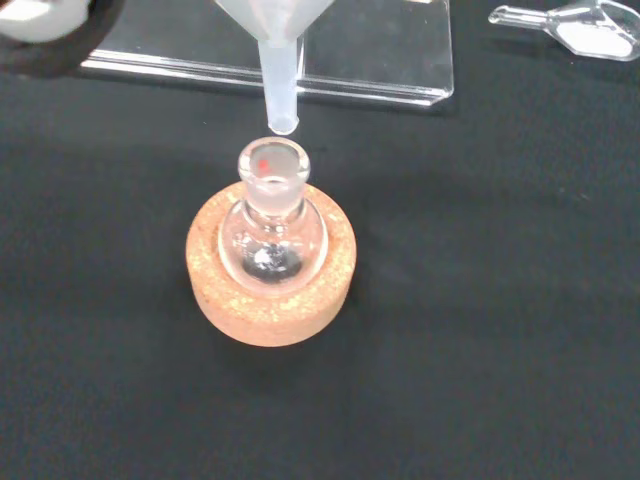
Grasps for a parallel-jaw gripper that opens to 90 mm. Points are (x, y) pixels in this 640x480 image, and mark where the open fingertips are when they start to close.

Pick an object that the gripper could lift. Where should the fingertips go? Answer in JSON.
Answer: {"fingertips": [[203, 198], [336, 194]]}

